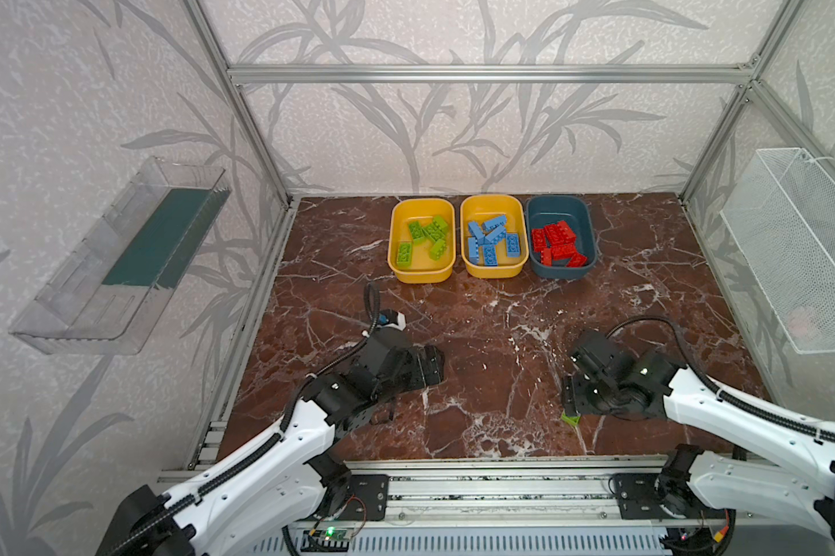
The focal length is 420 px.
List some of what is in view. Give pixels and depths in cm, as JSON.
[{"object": "white wire mesh basket", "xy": [820, 272], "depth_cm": 65.8}, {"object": "teal plastic bin", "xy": [581, 222], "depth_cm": 113.7}]
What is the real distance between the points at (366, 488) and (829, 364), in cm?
88.8
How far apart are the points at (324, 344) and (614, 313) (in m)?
0.672
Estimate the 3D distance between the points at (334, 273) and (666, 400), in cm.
79.9
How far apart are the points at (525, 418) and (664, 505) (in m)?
0.270
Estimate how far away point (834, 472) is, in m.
0.420
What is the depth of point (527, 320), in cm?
98.2
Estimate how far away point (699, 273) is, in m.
1.069
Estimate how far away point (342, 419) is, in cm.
55.4
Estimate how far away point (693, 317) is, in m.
0.987
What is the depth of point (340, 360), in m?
0.633
